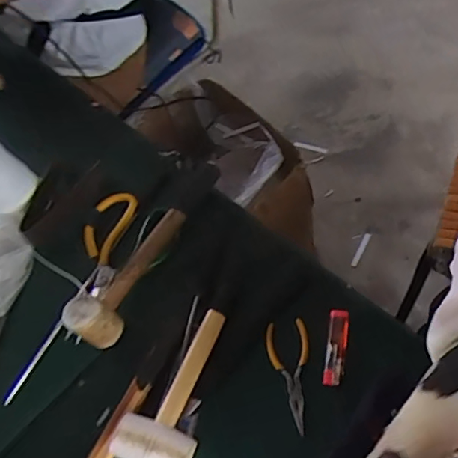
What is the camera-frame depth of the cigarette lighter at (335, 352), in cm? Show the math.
Edge pixels: (340, 309), (331, 386)
Real size across the view ≈ 8.8 cm
Size in the image = √((340 − 331)² + (386 − 309)²) = 78 px
Focal length ≈ 500 px
Depth = focal length × real size ÷ size in the image = 500 × 8.8 ÷ 78 = 56.4 cm
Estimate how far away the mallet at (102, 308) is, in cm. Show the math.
Edge pixels: (174, 208), (96, 348)
Real size across the view ≈ 18.8 cm
Size in the image = √((174 − 96)² + (348 − 208)²) = 160 px
Depth = focal length × real size ÷ size in the image = 500 × 18.8 ÷ 160 = 58.8 cm
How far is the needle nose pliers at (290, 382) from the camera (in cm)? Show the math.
Edge pixels: (300, 318), (300, 435)
Real size across the view ≈ 13.0 cm
Size in the image = 435 − 318 = 117 px
Depth = focal length × real size ÷ size in the image = 500 × 13.0 ÷ 117 = 55.6 cm
